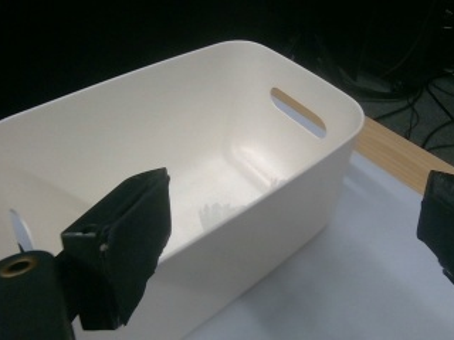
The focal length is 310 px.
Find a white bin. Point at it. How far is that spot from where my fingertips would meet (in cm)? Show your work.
Where the fingertips would meet: pixel (287, 187), depth ≈ 11.2 cm
White bin: pixel (185, 116), depth ≈ 34.2 cm
Forward = object depth - fingertip depth = 34.2 - 11.2 = 23.0 cm
Right of the fingertips ≈ -9.6 cm
Down from the fingertips ≈ -6.5 cm
Total distance = sqrt(forward^2 + right^2 + down^2) = sqrt(23.0^2 + (-9.6)^2 + (-6.5)^2) = 25.8 cm
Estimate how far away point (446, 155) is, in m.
1.294
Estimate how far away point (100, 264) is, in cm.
6.1
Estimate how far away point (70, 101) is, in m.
0.257
